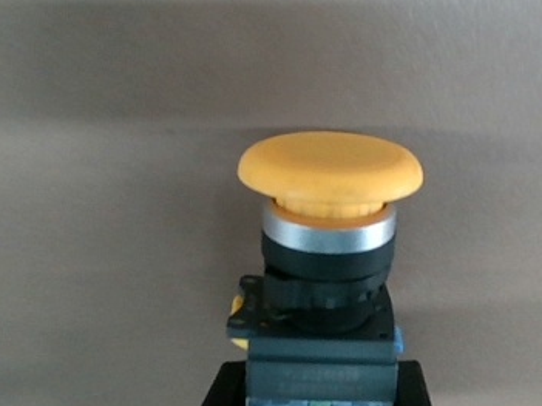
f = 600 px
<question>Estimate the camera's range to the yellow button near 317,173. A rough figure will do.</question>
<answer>0.13 meters.</answer>
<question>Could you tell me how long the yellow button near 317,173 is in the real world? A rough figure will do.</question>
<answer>0.04 meters.</answer>
